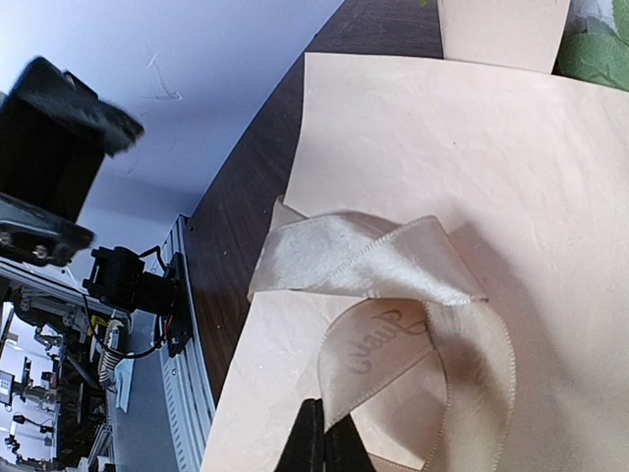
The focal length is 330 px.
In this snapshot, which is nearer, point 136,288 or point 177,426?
point 177,426

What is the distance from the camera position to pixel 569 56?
0.093 metres

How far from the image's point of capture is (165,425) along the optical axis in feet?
1.321

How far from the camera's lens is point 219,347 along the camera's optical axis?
36.7 centimetres

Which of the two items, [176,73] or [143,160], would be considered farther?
[143,160]

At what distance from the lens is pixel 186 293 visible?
49.0cm

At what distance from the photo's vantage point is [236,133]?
60.8 cm

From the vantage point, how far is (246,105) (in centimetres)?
58.4

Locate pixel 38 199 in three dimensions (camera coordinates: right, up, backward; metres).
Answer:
(-0.148, 0.018, -0.132)

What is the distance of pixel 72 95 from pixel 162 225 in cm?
60.9

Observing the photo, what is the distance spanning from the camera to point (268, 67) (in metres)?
0.558

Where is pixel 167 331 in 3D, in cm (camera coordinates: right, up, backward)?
(-24.1, -15.6, -47.7)

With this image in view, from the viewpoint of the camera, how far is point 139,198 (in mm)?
612

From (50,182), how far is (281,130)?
0.349 metres

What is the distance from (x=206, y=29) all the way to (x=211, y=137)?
8.06 inches

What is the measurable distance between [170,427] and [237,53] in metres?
0.618

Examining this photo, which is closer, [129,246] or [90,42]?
[90,42]
